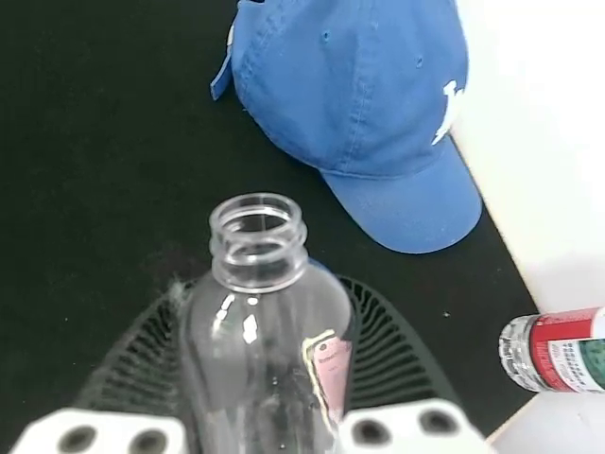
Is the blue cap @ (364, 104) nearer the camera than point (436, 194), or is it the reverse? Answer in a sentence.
Looking at the blue cap @ (364, 104) and point (436, 194), the camera sits closer to the blue cap @ (364, 104).
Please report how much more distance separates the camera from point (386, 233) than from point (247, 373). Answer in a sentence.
In this image, point (386, 233) is behind point (247, 373) by roughly 9 inches.
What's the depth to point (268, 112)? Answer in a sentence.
Seen from the camera, point (268, 112) lies at a depth of 12 inches.
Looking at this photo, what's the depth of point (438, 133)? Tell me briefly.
Looking through the camera, point (438, 133) is about 12 inches away.
